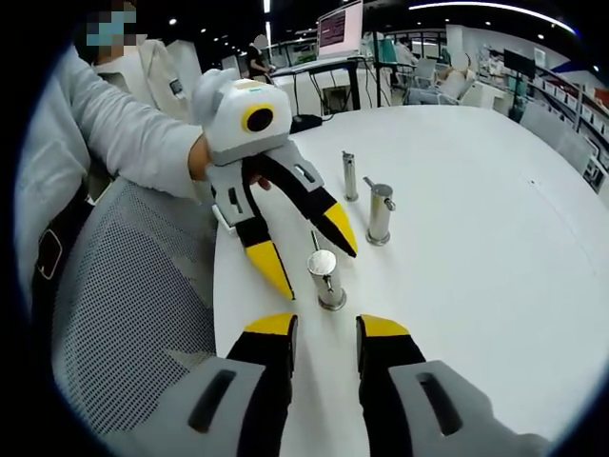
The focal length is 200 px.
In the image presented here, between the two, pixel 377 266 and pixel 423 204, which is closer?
pixel 377 266

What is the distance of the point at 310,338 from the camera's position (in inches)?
6.05

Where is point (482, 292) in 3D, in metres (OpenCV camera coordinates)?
(0.165, 0.062, 0.143)

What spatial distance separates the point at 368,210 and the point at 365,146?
7.24 inches

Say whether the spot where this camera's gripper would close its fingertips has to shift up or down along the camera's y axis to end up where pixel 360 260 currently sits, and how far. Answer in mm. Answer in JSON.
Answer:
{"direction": "up", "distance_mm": 32}

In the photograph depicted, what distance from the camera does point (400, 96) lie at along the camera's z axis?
2.111m

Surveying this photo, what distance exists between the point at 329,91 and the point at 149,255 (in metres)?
2.715

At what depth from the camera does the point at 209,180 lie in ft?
0.493

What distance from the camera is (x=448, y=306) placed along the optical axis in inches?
5.76

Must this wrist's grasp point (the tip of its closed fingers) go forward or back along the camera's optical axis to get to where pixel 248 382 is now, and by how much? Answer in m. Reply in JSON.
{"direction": "back", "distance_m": 0.075}

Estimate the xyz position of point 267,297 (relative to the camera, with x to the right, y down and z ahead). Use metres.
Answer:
(-0.048, 0.066, 0.186)

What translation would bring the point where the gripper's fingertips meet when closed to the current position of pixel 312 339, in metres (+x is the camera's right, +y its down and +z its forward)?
(-0.007, 0.030, 0.027)

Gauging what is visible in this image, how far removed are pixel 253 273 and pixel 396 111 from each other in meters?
0.588

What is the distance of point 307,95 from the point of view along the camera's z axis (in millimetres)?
1582

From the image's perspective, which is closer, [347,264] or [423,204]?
[347,264]

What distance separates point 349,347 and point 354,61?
0.720 metres

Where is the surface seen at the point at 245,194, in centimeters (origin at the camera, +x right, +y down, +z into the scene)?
(-5.7, -2.9, 15.5)

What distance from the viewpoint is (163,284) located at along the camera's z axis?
17.1 centimetres

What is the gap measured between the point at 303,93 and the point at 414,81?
1845 millimetres

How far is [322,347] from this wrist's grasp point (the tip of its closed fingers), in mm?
41

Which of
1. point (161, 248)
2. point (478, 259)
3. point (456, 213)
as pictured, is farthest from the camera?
point (456, 213)

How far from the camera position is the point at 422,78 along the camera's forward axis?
199.8 centimetres

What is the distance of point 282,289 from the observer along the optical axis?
14.7cm

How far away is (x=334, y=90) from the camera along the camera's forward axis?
7.065 feet

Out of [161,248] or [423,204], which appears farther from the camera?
[423,204]

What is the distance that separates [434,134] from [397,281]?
39.1cm

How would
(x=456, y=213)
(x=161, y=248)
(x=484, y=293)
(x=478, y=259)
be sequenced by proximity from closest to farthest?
(x=484, y=293), (x=478, y=259), (x=161, y=248), (x=456, y=213)
